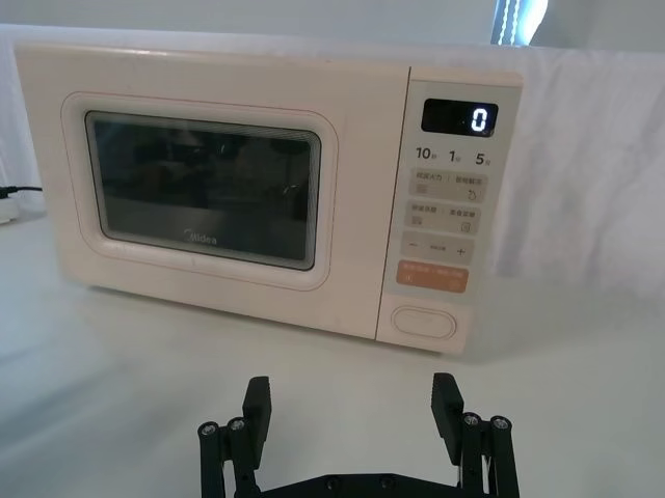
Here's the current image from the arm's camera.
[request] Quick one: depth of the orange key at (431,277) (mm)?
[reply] Roughly 346 mm from the viewpoint.
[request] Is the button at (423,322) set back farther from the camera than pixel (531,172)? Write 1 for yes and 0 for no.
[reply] 0
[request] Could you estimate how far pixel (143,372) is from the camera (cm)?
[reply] Looks like 33.8 cm.
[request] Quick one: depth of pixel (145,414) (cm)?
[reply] The depth is 29.9 cm.
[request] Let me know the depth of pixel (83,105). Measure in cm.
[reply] I'd estimate 35.5 cm.
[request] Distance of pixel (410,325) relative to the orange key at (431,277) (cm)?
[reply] Approximately 5.1 cm.
